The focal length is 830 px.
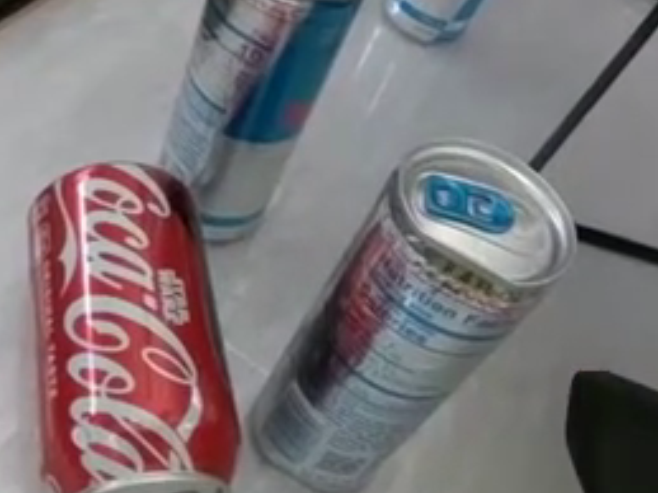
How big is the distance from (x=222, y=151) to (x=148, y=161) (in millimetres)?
76

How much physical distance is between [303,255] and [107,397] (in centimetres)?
16.2

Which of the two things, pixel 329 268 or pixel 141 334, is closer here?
pixel 141 334

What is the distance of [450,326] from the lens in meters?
0.231

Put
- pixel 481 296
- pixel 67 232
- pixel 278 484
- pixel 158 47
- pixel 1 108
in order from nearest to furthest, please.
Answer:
pixel 481 296 < pixel 67 232 < pixel 278 484 < pixel 1 108 < pixel 158 47

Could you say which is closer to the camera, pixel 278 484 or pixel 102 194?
pixel 102 194

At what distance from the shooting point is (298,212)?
0.398 metres

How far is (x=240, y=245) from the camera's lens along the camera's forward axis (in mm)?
372

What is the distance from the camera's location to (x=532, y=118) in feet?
1.683

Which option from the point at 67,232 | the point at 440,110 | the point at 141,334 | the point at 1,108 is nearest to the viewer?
the point at 141,334

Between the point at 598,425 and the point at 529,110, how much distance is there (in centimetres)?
43.1

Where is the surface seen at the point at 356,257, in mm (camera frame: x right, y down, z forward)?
(7, 3, 245)

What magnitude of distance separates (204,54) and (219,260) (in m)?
0.099

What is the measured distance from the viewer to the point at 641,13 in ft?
2.086

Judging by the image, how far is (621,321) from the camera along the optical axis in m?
0.431

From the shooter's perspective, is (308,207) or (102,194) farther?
(308,207)

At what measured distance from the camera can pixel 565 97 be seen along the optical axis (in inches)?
21.16

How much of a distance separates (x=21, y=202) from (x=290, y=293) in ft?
0.409

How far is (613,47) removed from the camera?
1.951ft

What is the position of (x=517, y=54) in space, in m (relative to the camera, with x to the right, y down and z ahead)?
(0.115, -0.121, 0.549)

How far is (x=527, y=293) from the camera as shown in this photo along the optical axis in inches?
8.92

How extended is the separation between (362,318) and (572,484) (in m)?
0.166

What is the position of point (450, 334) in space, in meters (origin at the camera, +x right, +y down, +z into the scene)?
(0.032, 0.024, 0.234)
